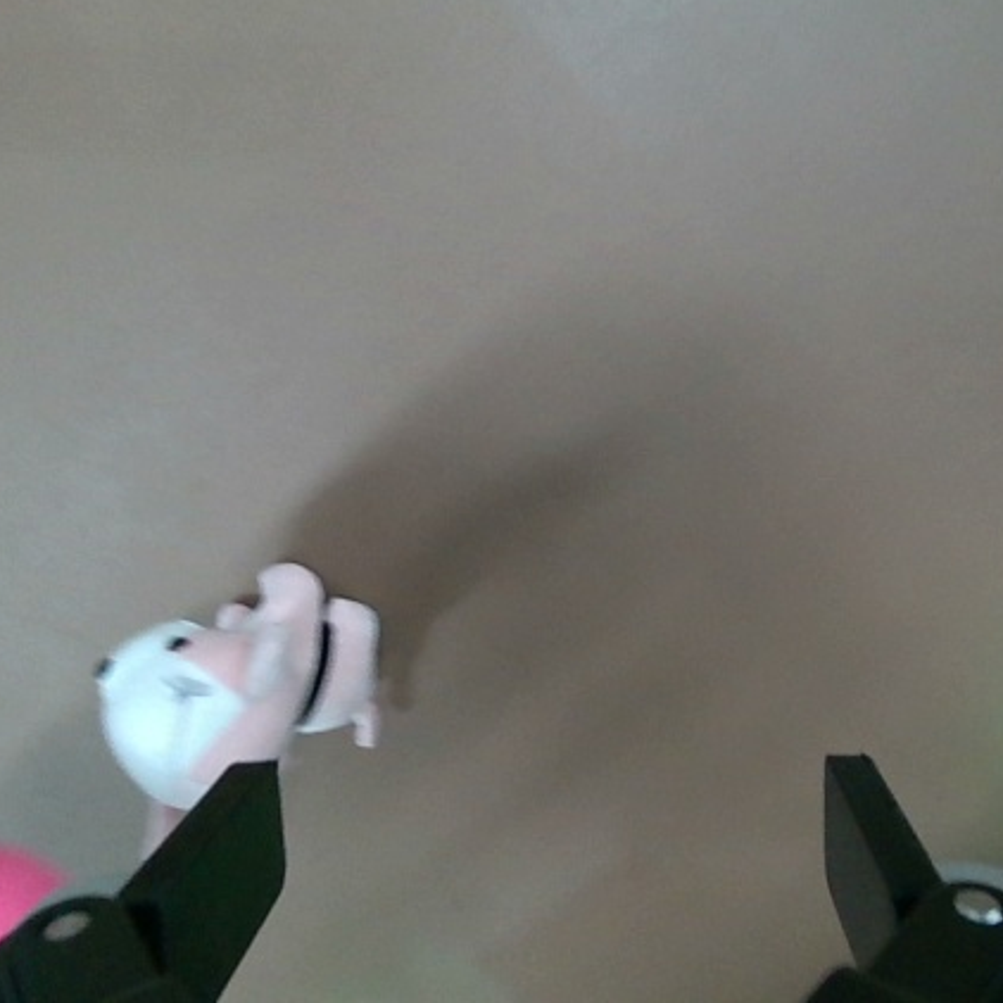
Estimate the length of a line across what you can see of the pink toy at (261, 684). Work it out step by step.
Physical size ≈ 17.9 cm
Edges: (116, 754), (378, 629)
Apparent size = sqrt((378 - 116)^2 + (754 - 629)^2) = 290 px
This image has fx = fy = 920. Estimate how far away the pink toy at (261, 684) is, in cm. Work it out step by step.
Depth = focal length * physical size / apparent size = 920 * 17.9 / 290 = 56.8 cm
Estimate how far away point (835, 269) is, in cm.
59.5
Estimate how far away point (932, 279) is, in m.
0.597
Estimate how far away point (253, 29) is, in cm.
55.2
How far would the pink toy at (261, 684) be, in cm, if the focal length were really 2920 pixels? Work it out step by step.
Depth = focal length * physical size / apparent size = 2920 * 17.9 / 290 = 180.2 cm
